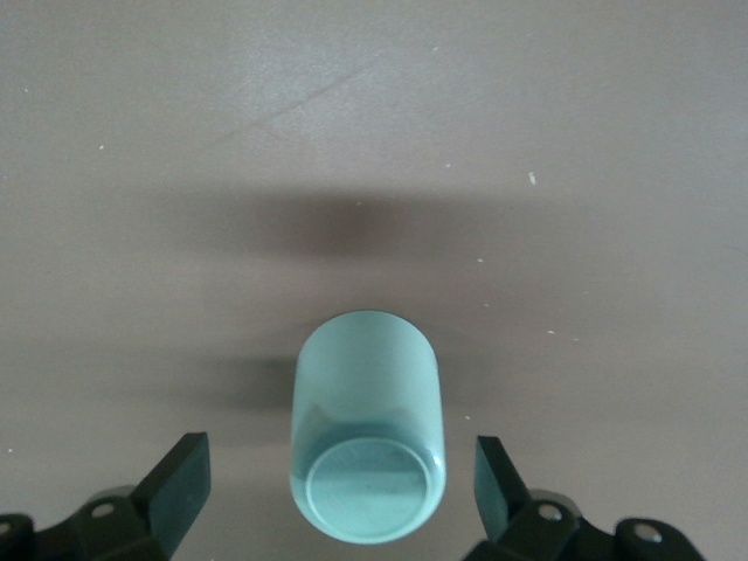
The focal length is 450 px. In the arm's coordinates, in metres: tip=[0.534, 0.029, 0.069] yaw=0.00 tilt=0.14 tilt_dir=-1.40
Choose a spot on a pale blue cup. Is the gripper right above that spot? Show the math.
Pale blue cup: pixel (367, 429)
Where the gripper would land: (347, 446)
Error right in the picture: about 0.008 m
Error up in the picture: about 0.013 m
Picture right, in the arm's axes = (cos(yaw), sin(yaw)) = (cos(0.00), sin(0.00)) = (1.000, 0.000)
Picture up, in the arm's axes = (-sin(yaw), cos(yaw)) = (0.000, 1.000)
Move = error right * picture right + error up * picture up = 0.008 * (1.000, 0.000) + 0.013 * (0.000, 1.000) = (0.008, 0.013) m
Target = tip + move = (0.534, 0.029) + (0.008, 0.013) = (0.542, 0.042) m
Distance to move = sqrt(0.008^2 + 0.013^2) = 0.015 m
Lined up (within 0.02 m)? 0.015 < 0.02, so yes
